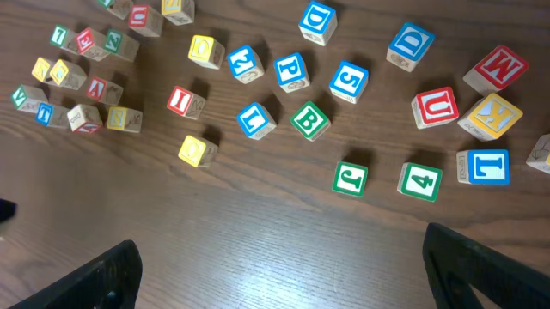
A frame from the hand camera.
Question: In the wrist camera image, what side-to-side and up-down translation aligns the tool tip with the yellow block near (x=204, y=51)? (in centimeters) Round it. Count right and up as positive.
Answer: (-8, 4)

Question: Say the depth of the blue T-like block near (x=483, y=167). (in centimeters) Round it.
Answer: 24

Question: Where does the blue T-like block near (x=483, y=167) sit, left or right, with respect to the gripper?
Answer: right

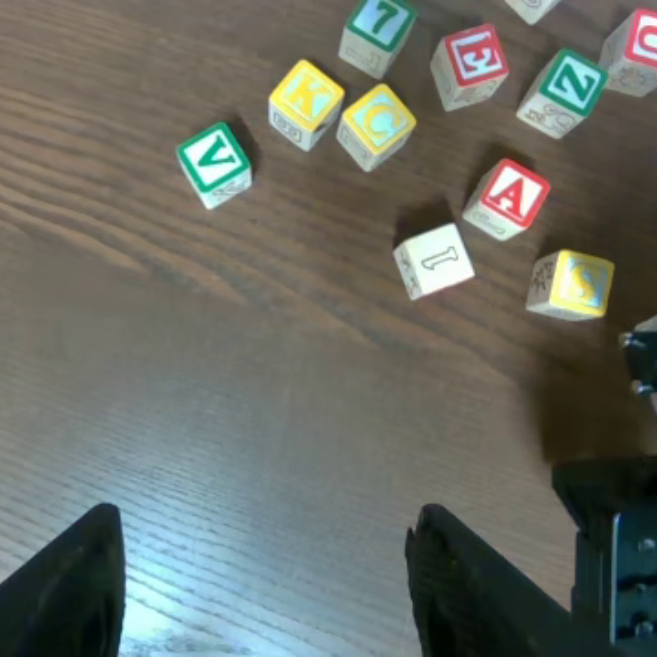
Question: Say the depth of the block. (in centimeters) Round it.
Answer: 31

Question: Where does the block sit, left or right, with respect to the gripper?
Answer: right

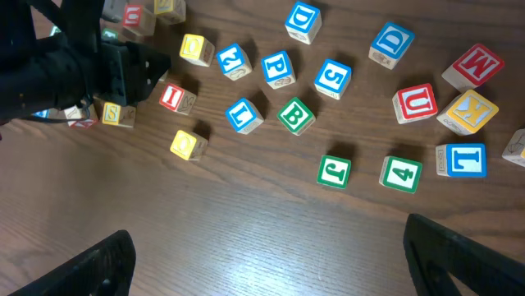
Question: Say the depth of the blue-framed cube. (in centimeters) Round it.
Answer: 24

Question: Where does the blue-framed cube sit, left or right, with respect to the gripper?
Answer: right

